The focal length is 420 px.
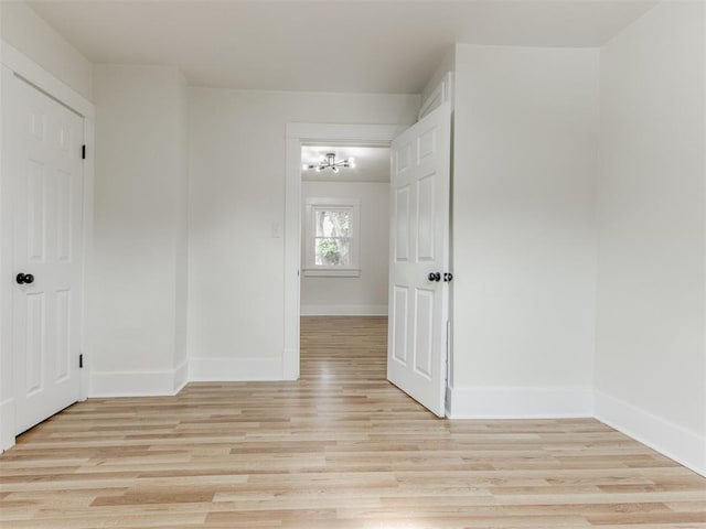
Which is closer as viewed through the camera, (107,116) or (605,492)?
(605,492)

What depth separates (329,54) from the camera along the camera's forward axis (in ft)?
9.08

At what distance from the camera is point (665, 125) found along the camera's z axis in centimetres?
219

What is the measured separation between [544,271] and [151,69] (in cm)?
305

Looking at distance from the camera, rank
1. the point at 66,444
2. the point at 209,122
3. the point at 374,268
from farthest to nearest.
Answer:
the point at 374,268 → the point at 209,122 → the point at 66,444

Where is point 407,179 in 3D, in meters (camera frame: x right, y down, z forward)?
(0.40, -0.63, 3.06)

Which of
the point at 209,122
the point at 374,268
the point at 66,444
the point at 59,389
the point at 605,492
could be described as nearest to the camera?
the point at 605,492

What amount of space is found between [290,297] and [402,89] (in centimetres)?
190

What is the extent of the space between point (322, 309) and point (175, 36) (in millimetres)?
5333

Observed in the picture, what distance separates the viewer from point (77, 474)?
74.4 inches

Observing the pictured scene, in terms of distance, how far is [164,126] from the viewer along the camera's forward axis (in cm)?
298

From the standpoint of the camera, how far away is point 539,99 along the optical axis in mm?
2682

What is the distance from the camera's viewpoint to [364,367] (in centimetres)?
384

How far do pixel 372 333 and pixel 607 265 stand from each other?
3438mm

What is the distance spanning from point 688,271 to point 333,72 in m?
2.50

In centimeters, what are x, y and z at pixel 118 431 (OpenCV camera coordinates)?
(-134, 95, 237)

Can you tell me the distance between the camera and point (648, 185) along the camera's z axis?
229 cm

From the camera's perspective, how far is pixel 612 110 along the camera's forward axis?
2570mm

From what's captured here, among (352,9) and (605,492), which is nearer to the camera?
(605,492)

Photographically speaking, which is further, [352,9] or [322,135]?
[322,135]

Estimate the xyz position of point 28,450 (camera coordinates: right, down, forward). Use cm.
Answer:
(-166, 95, 213)

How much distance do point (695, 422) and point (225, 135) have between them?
3.50 metres

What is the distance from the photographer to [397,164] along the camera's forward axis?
3256 mm
